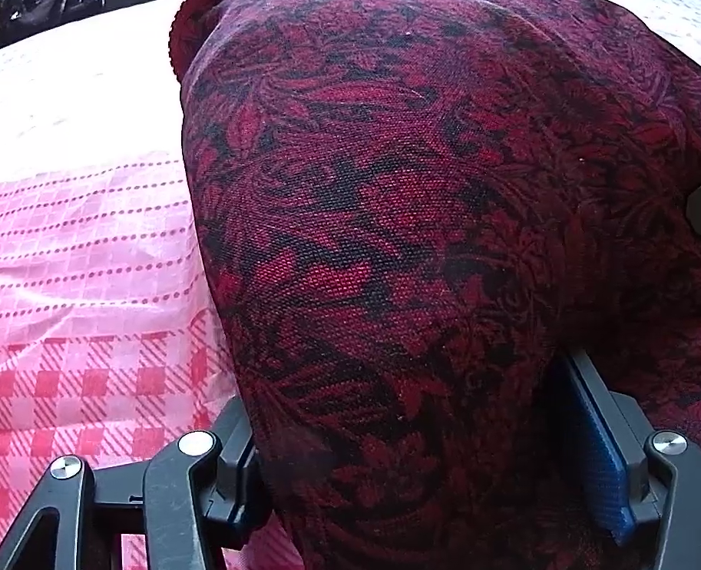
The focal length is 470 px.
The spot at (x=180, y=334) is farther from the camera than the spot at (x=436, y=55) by 9.9 centimeters.
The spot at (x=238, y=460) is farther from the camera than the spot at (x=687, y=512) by 2.9 centimeters.
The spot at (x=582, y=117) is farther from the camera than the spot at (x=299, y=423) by 3.6 centimeters.
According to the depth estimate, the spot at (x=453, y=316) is 7.5 centimeters from the camera.
